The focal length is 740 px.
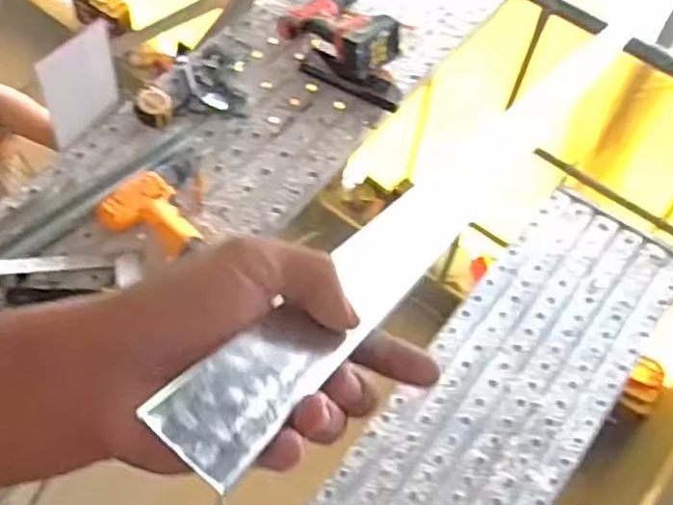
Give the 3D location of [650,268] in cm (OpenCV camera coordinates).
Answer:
(77.1, 4.1, 184.0)

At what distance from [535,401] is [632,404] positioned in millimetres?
1274

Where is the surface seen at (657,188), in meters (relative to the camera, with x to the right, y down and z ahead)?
(0.919, -0.184, 2.156)

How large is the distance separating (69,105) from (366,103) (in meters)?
0.54

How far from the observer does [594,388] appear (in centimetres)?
163.5

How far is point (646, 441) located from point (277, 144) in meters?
1.72

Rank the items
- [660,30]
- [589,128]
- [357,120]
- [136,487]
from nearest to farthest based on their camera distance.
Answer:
[357,120] → [660,30] → [589,128] → [136,487]

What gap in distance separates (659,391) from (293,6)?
1.97 meters

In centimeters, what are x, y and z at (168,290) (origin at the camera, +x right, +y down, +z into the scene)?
(-6.2, 1.4, 27.0)

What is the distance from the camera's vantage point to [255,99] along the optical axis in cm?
142.4

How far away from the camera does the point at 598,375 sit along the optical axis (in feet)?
5.42

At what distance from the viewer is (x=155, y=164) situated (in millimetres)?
1287

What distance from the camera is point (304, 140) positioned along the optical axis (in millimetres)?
1377

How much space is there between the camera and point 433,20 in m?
1.60

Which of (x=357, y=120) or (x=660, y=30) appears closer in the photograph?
(x=357, y=120)

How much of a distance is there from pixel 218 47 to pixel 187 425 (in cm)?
135.0

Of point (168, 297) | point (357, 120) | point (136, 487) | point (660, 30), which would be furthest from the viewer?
point (136, 487)

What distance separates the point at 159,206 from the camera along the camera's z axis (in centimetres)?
123.6

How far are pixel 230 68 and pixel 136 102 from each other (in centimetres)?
20.8

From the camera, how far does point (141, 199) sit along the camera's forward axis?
1235 millimetres

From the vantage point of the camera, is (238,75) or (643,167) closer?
(238,75)

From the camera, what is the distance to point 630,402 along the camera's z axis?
270.0cm

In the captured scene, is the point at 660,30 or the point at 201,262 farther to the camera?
the point at 660,30
